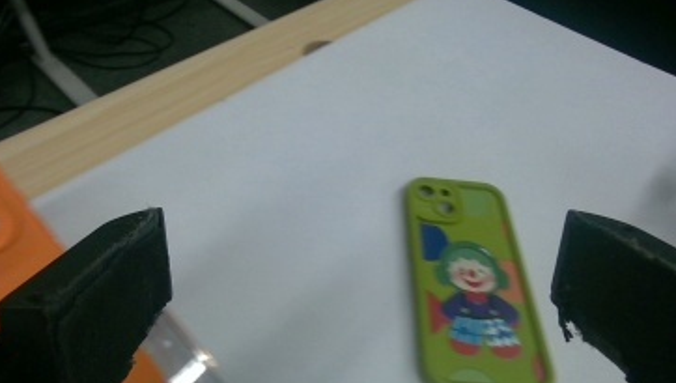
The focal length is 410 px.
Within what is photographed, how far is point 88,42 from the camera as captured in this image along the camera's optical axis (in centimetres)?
151.6

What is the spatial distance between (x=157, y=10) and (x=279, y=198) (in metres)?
1.753

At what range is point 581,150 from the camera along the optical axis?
0.370 metres

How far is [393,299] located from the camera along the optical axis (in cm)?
25.8

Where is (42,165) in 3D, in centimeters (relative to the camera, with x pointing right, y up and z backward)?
(-23.8, 2.1, -31.6)

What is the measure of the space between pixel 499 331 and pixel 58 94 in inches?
61.50

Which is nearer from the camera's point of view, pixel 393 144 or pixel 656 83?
pixel 393 144

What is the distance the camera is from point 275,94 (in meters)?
0.370

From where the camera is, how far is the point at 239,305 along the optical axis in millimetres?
244

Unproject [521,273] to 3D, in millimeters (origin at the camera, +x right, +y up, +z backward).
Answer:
(121, -54, -268)

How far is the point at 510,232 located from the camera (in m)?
0.287

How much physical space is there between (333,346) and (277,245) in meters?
0.076

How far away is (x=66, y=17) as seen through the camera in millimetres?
1591

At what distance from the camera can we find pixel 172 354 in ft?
0.726

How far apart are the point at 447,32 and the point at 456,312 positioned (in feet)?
1.132

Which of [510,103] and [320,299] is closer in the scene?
[320,299]

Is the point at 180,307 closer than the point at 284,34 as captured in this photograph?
Yes
